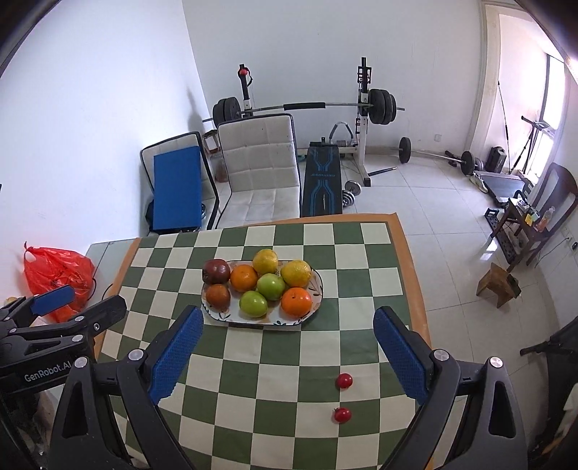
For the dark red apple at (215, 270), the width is 2.5 inches.
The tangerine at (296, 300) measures 2.3 inches across.
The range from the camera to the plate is 17.7 inches.
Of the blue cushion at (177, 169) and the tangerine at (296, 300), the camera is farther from the blue cushion.
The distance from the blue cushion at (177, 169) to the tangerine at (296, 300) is 39.3 inches.
